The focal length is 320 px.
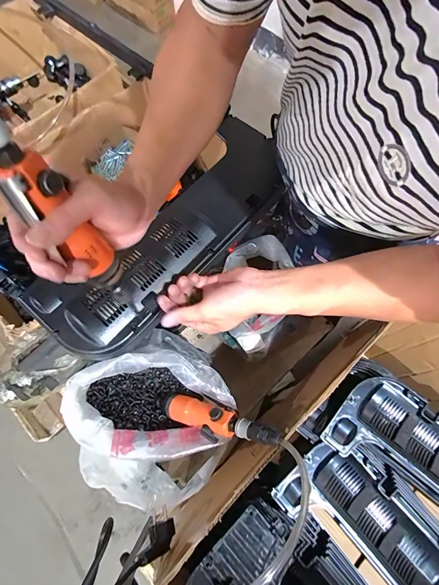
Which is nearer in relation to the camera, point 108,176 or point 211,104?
point 211,104

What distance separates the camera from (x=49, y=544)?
1.155 metres

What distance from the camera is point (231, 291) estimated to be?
0.386 metres

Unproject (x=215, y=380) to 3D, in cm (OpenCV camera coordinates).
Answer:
(-0.7, 13.7, 49.4)

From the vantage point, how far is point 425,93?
188 mm

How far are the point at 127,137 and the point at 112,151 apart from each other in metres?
0.052

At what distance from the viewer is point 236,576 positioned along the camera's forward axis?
0.404 m

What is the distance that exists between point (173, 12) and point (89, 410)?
2768mm

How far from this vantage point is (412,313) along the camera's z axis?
1.146ft

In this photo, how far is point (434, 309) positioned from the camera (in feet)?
1.124

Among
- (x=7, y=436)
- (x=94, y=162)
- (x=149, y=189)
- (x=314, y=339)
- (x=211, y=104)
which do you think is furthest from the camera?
(x=7, y=436)

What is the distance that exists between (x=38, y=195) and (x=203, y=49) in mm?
241

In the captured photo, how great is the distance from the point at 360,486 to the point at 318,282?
42.3 centimetres

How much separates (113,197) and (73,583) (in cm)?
142.2

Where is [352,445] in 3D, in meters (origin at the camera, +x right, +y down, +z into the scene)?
(0.234, 0.269, 0.558)

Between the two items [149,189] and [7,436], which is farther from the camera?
[7,436]

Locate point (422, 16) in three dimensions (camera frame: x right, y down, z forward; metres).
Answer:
(0.111, -0.151, 0.173)

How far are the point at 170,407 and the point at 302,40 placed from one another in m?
0.490

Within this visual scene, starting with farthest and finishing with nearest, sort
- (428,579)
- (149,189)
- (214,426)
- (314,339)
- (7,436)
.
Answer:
(7,436)
(314,339)
(428,579)
(214,426)
(149,189)

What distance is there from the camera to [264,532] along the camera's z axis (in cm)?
42.1

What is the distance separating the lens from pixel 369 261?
0.377 meters

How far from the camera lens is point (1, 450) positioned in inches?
46.36

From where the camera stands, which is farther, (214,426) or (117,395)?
(117,395)
